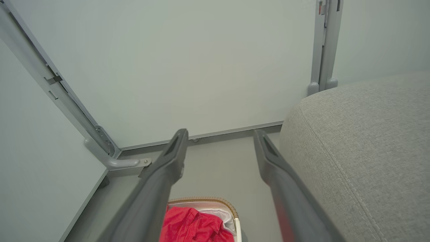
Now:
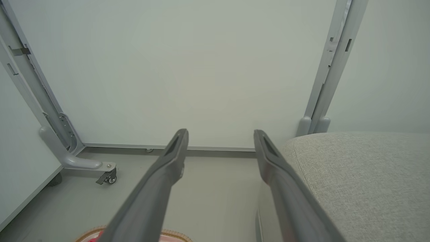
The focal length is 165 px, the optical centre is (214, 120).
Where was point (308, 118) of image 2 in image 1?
[315, 83]
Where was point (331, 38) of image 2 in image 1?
[320, 2]
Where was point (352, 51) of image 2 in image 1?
[343, 10]
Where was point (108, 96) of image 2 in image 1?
[132, 102]
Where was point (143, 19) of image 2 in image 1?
[148, 28]
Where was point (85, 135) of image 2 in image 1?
[120, 141]
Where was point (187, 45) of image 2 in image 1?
[190, 41]
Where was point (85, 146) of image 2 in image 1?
[121, 150]
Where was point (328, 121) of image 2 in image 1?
[336, 82]
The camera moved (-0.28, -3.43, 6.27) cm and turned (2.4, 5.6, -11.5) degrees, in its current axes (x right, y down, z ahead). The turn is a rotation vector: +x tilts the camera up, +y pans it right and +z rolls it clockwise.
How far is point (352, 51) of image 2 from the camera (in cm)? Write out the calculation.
Match in image 1: (343, 10)
Lens distortion: too large to triangulate
Depth ≈ 48.1 cm
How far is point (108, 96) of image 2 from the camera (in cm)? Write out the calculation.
Match in image 1: (132, 102)
Lens distortion: small
Corrected for the turn = (132, 102) rotated by (-2.4, -5.6, 11.5) degrees = (116, 90)
Parallax in x = 116 - 108 = 8 px, too small to triangulate
Depth ≈ 61.1 cm
